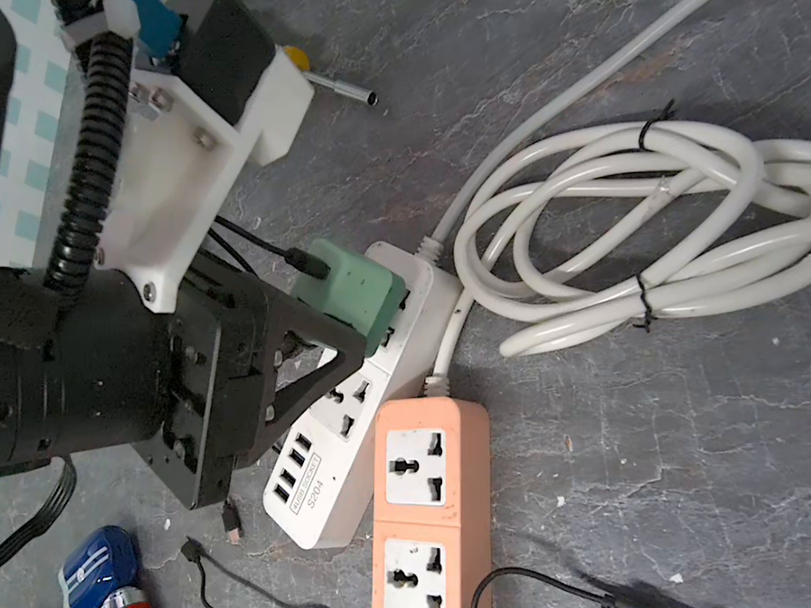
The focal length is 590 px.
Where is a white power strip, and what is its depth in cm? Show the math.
Position in the image: (318, 492)
Edge pixels: (295, 541), (420, 260)
Size in pixels = √((420 - 295)² + (541 - 260)²) = 308 px
True size ≈ 15.9 cm
Depth = focal length × true size / size in pixels = 590 × 15.9 / 308 = 30.5 cm
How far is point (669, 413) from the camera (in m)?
0.248
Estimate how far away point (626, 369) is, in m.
0.261
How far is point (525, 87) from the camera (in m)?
0.311
